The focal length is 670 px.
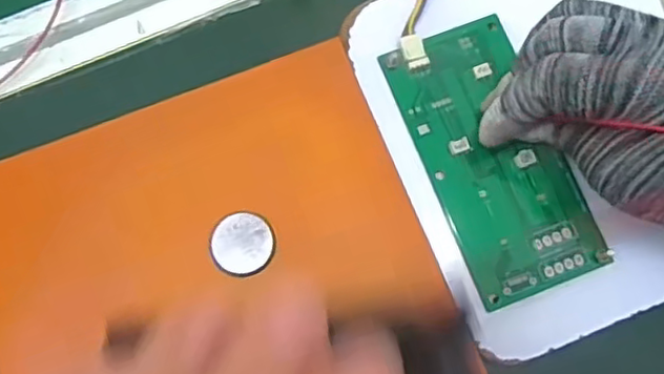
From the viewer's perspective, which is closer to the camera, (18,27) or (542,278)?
(542,278)

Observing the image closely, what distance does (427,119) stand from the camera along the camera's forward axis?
1.079ft

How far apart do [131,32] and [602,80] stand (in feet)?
0.777

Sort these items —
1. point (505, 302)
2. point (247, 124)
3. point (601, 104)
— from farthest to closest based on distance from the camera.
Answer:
point (247, 124)
point (505, 302)
point (601, 104)

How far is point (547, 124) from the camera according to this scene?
1.001 feet

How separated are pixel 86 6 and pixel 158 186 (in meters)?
0.108

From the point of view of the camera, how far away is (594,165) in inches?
11.07

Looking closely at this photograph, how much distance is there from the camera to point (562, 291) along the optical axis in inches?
12.26

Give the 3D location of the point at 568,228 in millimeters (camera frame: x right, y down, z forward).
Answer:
(112, 20, 317)

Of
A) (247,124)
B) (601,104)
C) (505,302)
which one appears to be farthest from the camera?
(247,124)

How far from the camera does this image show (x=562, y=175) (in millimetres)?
321

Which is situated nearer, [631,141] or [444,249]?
[631,141]

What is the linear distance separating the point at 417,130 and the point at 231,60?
0.335 m

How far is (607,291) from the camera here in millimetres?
312

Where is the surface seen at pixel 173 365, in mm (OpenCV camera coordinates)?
(-30, 33, 126)

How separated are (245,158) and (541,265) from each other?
0.154m

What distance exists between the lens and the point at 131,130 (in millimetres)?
342

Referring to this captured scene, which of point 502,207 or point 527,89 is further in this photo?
point 502,207

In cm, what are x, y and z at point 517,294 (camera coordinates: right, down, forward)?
(8.6, 5.0, 31.0)

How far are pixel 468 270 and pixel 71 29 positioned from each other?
9.44 inches

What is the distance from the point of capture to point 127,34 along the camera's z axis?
357 millimetres

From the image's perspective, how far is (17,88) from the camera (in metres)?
0.346

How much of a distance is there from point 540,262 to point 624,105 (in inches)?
3.45
